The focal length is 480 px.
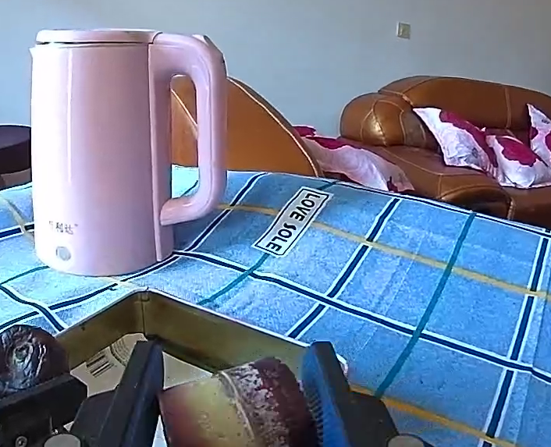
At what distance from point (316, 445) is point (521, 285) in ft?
1.094

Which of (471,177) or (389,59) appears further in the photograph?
(389,59)

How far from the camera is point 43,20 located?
1.897 meters

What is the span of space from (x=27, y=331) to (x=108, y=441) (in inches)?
4.35

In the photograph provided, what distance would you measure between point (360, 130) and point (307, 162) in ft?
4.414

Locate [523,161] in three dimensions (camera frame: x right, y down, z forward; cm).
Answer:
(133.1, -32.9, 230.9)

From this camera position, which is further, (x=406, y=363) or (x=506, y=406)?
(x=406, y=363)

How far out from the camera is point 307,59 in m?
2.465

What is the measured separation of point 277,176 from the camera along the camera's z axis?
0.527m

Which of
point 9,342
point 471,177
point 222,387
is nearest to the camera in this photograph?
point 222,387

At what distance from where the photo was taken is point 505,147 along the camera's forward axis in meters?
2.356

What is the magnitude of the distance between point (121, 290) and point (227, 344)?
0.134 metres

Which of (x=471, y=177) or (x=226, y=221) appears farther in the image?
(x=471, y=177)

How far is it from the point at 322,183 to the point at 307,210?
48 mm

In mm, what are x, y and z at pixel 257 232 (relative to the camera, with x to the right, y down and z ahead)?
(-17, 9, 459)

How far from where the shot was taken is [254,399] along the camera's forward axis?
9.8 centimetres

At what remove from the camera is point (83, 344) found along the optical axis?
266 mm

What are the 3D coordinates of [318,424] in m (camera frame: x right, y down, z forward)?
(0.010, 0.043, 0.097)

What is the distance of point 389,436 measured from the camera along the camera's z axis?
0.266 feet

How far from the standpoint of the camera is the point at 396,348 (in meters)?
0.330

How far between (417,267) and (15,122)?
216.9 cm

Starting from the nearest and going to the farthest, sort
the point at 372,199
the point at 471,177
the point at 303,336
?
the point at 303,336, the point at 372,199, the point at 471,177

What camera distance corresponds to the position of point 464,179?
2001mm
